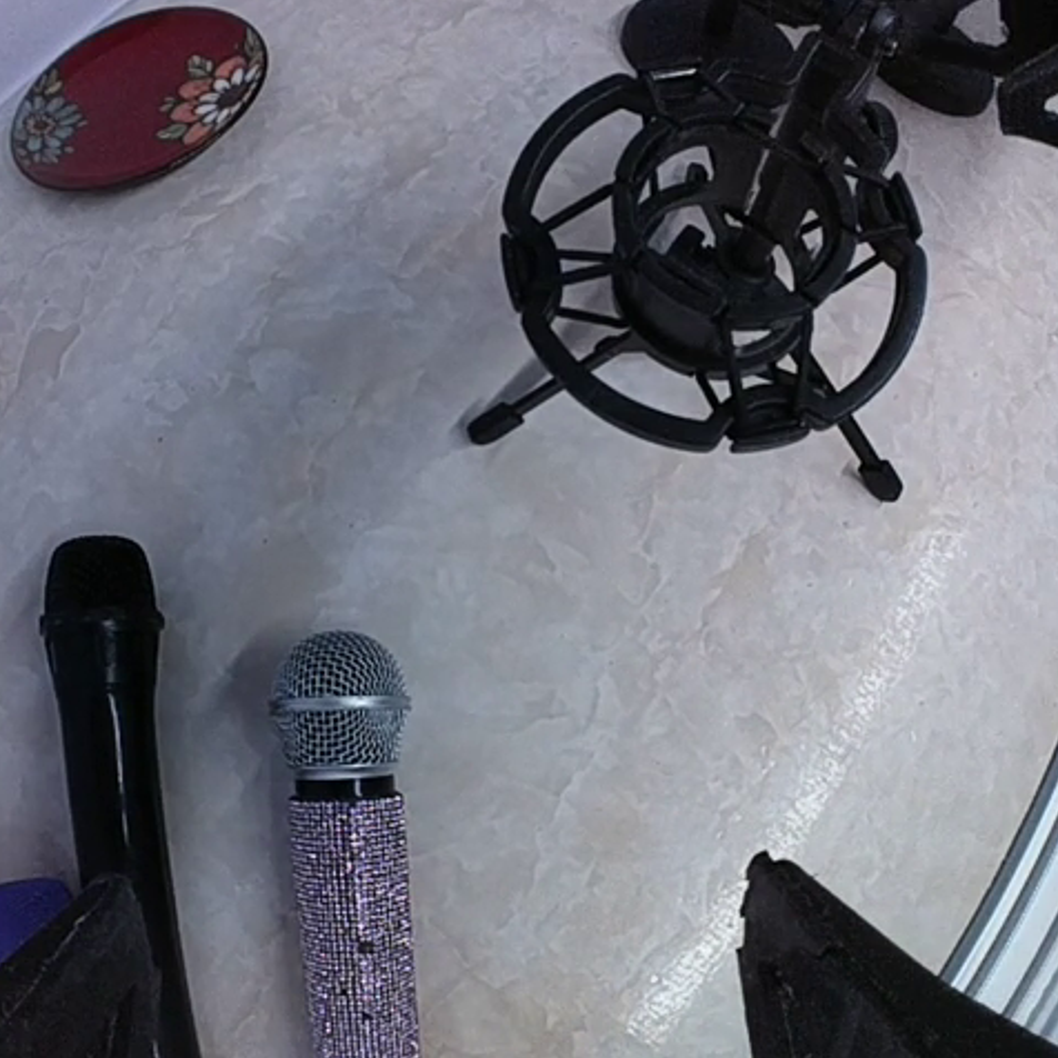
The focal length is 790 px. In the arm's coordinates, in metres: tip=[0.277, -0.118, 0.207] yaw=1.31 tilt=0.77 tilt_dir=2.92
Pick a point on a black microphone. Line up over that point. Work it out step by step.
Black microphone: at (101, 625)
Where the gripper would land: (469, 823)
Gap right in the picture ≈ -0.130 m
Gap up in the picture ≈ 0.071 m
Picture right, in the arm's axes = (cos(yaw), sin(yaw)) = (cos(1.31), sin(1.31)) = (0.258, 0.966)
Picture up, in the arm's axes = (-sin(yaw), cos(yaw)) = (-0.966, 0.258)
Move = gap right × picture right + gap up × picture up = -0.130 × (0.258, 0.966) + 0.071 × (-0.966, 0.258) = (-0.102, -0.107) m
Goal = tip + move = (0.277, -0.118) + (-0.102, -0.107) = (0.175, -0.225) m
Length of the move = √((-0.102)² + (-0.107)²) = 0.148 m
Lined up to begin with (within 0.02 m)? 0.148 ≥ 0.02, so no
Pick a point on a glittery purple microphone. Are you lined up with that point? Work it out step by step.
Glittery purple microphone: at (341, 699)
Where the gripper would land: (469, 823)
Gap right in the picture ≈ -0.040 m
Gap up in the picture ≈ 0.044 m
Picture right, in the arm's axes = (cos(yaw), sin(yaw)) = (cos(1.31), sin(1.31)) = (0.258, 0.966)
Picture up, in the arm's axes = (-sin(yaw), cos(yaw)) = (-0.966, 0.258)
Move = gap right × picture right + gap up × picture up = -0.040 × (0.258, 0.966) + 0.044 × (-0.966, 0.258) = (-0.053, -0.027) m
Goal = tip + move = (0.277, -0.118) + (-0.053, -0.027) = (0.224, -0.145) m
Length of the move = √((-0.053)² + (-0.027)²) = 0.059 m
Lined up (within 0.02 m)? 0.059 ≥ 0.02, so no
